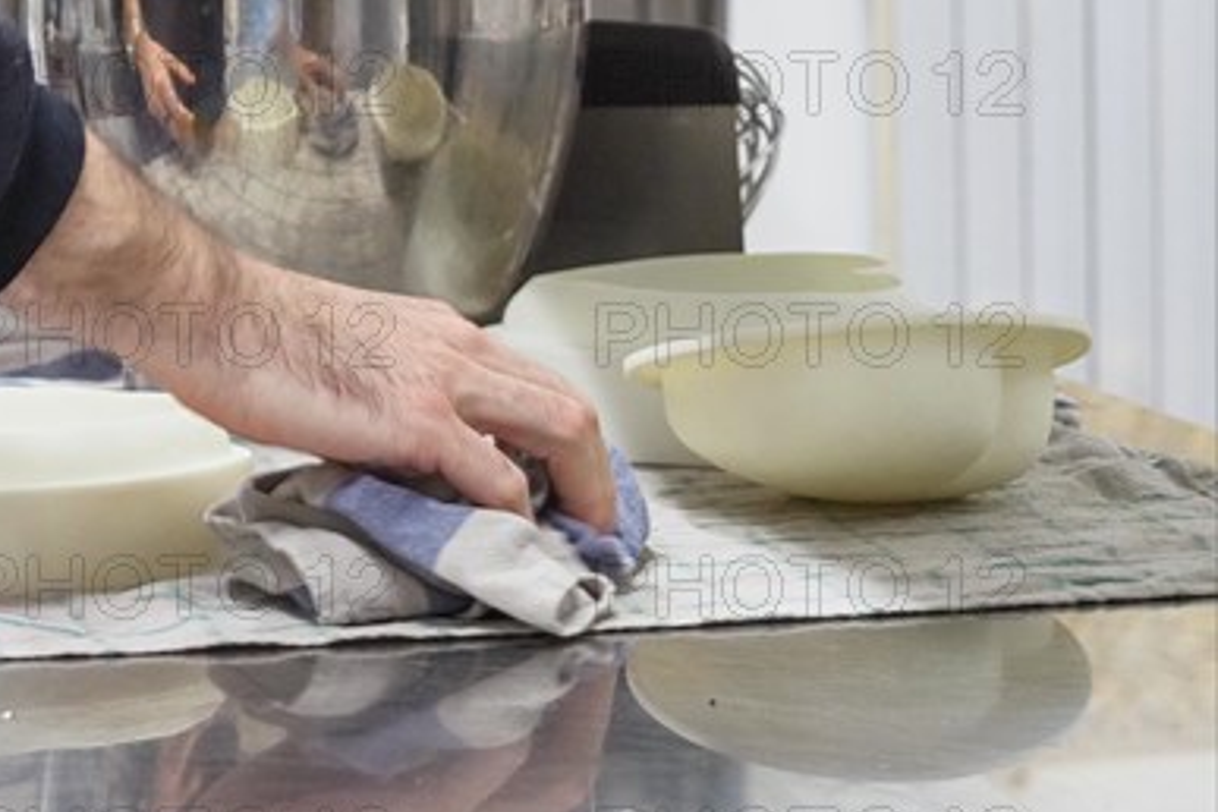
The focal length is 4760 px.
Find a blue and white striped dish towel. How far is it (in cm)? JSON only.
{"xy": [426, 549], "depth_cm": 180.3}
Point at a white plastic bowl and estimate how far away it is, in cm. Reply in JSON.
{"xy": [870, 401], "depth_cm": 193.4}
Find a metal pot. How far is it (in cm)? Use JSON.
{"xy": [328, 64], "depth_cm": 221.9}
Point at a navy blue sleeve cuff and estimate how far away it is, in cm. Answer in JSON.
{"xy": [26, 203], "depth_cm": 175.0}
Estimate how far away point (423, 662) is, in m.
1.760
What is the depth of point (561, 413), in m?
1.875
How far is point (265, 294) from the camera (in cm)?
187.2
